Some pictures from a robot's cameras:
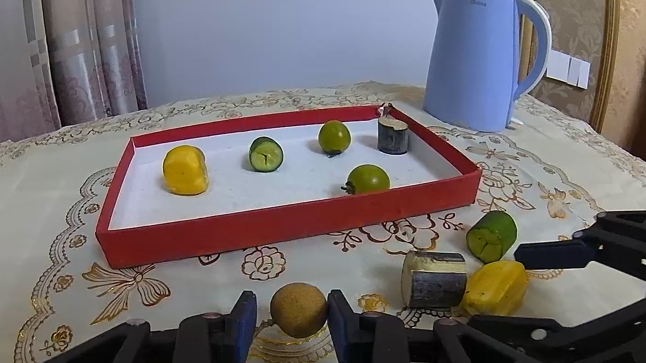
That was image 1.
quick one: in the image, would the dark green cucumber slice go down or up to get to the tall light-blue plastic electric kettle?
Up.
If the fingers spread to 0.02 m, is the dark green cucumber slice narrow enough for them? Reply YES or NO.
NO.
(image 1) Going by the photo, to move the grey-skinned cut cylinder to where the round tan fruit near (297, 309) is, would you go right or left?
Left.
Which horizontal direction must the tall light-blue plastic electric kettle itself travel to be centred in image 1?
Left.
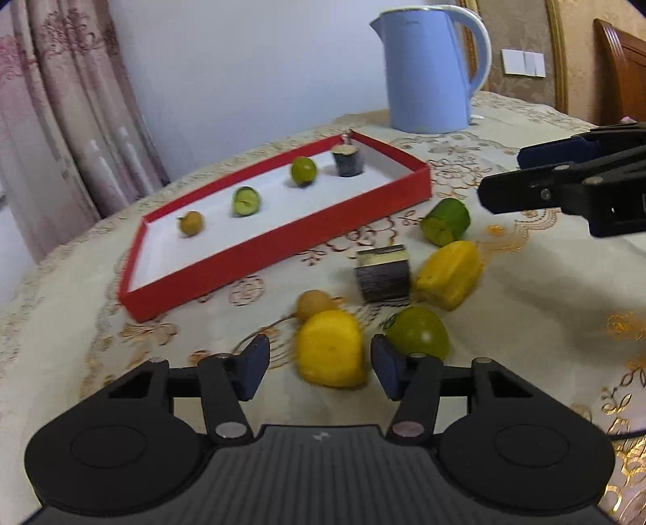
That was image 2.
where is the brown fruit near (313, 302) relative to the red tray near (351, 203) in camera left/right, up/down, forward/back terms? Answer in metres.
0.030 m to the left / 0.076 m down / 0.061 m back.
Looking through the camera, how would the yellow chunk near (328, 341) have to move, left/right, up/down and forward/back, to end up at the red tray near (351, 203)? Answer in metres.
0.021 m to the right / 0.094 m up / 0.093 m forward.
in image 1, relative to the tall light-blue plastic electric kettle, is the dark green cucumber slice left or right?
Left.
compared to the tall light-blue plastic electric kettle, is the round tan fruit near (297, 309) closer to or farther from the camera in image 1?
Closer.
